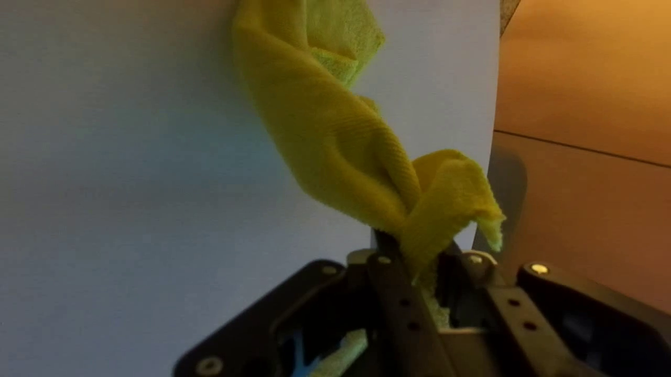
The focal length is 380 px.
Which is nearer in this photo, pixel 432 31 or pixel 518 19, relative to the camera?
pixel 432 31

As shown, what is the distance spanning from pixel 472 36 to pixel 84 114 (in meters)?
0.387

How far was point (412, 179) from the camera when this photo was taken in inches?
6.04

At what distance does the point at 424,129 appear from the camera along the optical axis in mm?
427

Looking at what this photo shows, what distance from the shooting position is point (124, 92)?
0.222 metres

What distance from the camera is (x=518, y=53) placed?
6.046 feet

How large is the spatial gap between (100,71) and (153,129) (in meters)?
0.042

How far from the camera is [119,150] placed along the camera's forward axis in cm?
23.0

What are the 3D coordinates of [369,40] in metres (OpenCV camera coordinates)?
(0.027, -0.125, 0.318)

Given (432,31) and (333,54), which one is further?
(432,31)

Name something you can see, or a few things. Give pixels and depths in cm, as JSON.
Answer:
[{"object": "towel", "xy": [324, 131], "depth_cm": 16.2}]

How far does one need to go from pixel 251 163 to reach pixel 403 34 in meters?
0.190

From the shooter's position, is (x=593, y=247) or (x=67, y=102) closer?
(x=67, y=102)

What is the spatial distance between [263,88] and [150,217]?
129 millimetres

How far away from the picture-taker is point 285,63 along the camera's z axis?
0.589 feet

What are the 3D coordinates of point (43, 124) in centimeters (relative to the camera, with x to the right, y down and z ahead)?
(-15.5, -3.5, 20.3)

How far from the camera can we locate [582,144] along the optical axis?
5.016ft

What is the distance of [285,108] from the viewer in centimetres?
17.4
